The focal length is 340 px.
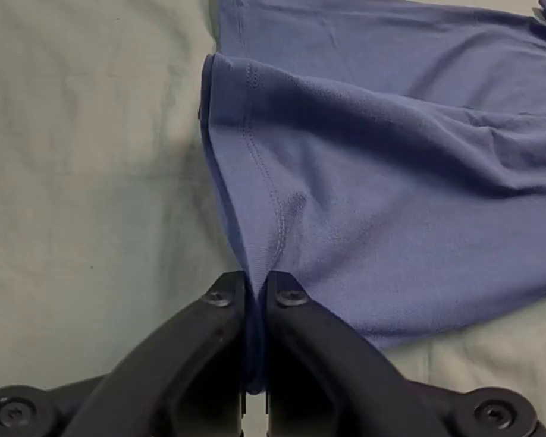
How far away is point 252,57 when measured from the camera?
237mm

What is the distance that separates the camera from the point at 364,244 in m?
0.180

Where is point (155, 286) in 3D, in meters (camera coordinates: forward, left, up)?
(0.177, 0.063, -0.040)

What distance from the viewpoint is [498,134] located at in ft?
0.671

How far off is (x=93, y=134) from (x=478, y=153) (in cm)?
26.1

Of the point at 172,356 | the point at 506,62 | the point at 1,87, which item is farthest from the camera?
the point at 506,62

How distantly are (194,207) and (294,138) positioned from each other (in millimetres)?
71

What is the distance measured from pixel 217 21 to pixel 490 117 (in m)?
0.241

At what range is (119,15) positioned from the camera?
9.76 inches

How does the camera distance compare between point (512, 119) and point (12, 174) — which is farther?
point (512, 119)

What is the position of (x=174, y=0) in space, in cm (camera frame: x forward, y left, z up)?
(25.8, 9.3, 20.0)

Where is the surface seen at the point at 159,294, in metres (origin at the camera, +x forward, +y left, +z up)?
(0.176, 0.060, -0.043)

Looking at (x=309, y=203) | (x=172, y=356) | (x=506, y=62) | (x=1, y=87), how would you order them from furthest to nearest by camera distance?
1. (x=506, y=62)
2. (x=1, y=87)
3. (x=309, y=203)
4. (x=172, y=356)

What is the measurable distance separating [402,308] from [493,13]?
13.79 inches

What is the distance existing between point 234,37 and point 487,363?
299mm

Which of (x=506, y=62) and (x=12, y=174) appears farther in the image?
(x=506, y=62)

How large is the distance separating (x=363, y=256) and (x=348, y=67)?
14.5 centimetres

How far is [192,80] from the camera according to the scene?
0.226m

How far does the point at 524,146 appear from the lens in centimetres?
20.5

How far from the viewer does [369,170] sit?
192 millimetres

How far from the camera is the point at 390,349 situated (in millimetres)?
171

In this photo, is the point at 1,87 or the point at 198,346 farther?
the point at 1,87

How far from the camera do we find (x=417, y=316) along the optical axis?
168 millimetres
